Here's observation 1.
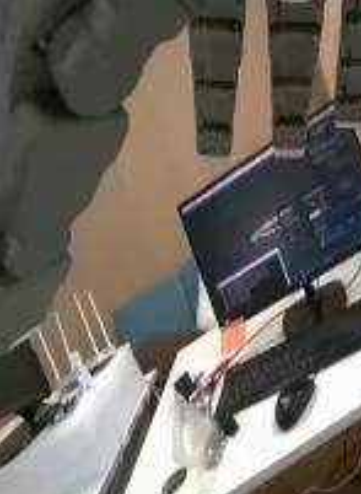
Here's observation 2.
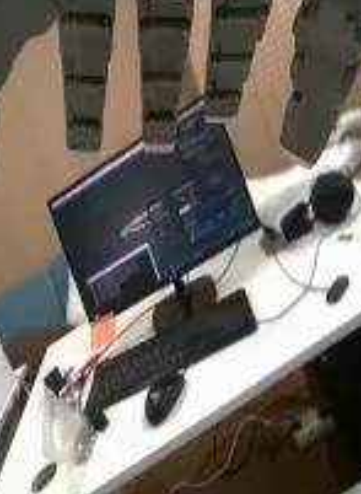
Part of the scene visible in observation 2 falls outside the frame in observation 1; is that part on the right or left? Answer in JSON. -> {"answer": "right"}
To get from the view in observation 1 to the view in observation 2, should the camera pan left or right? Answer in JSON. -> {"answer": "right"}
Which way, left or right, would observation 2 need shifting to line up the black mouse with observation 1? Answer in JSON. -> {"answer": "right"}
